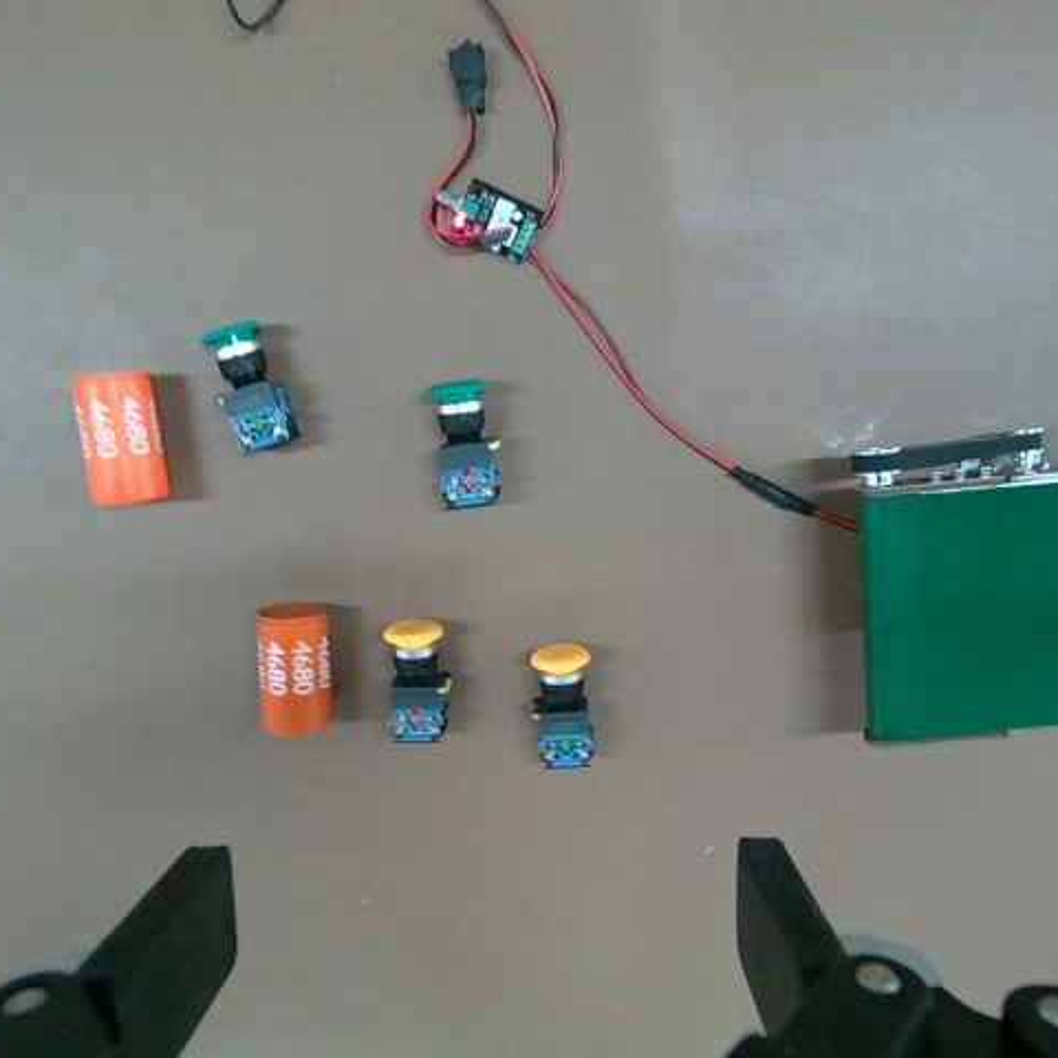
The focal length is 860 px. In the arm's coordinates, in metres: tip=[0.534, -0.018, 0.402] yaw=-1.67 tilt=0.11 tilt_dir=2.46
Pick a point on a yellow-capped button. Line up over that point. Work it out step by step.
Yellow-capped button: at (560, 660)
Where the gripper would land: (566, 521)
Error right in the image ≈ -0.004 m
Error up in the image ≈ -0.087 m
Image right, in the arm's axes = (cos(yaw), sin(yaw)) = (cos(-1.67), sin(-1.67)) = (-0.099, -0.995)
Image up, in the arm's axes = (-sin(yaw), cos(yaw)) = (0.995, -0.099)
Move = error right × image right + error up × image up = -0.004 × (-0.099, -0.995) + (-0.087) × (0.995, -0.099) = (-0.086, 0.013) m
Target = tip + move = (0.534, -0.018) + (-0.086, 0.013) = (0.448, -0.005) m
Distance to move = √((-0.086)² + 0.013²) = 0.087 m
Lined up before the move (within 0.02 m)? 0.087 ≥ 0.02, so no
